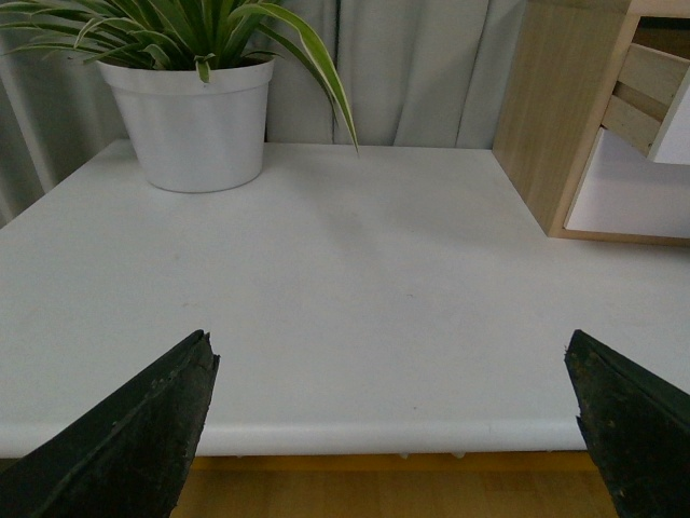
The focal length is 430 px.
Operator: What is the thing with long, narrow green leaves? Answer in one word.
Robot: Plant
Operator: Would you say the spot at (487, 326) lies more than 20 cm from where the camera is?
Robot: Yes.
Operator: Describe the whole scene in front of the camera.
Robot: A mostly empty white tabletop fills the view, with a leafy potted item at the back left and a light wooden unit with an open drawer at the back right. Pale grey curtains hang behind the table. Two dark gripper fingers reach in from the lower corners, and a wood-coloured floor shows below the table's front edge.
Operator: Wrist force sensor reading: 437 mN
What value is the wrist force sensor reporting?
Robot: The wrist force sensor is reporting 437 mN.
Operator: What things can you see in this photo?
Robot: I can see a green plant in a white pot, a white table, a wooden unit with a drawer, grey curtains, a wood-coloured floor and two dark gripper fingers.
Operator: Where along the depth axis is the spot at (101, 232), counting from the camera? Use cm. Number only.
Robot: 41.5
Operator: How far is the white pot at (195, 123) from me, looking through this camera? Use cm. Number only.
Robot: 42.9
